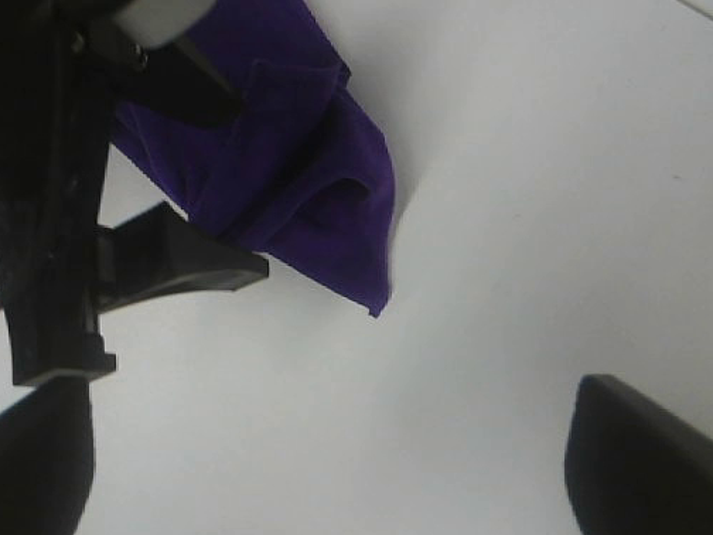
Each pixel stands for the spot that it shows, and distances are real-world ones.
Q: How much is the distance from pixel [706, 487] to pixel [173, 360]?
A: 12.6 in
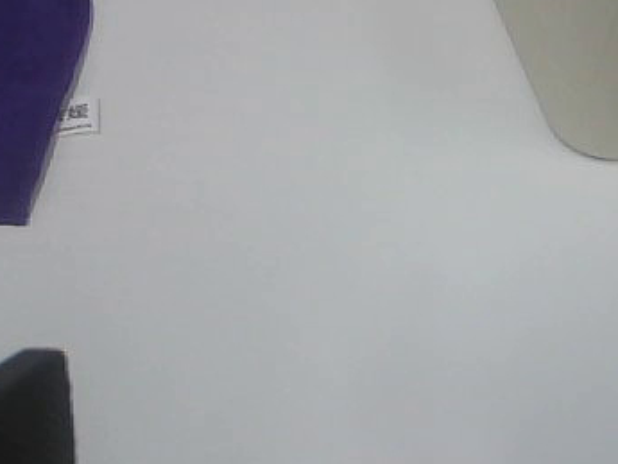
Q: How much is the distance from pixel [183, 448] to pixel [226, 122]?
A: 7.2 in
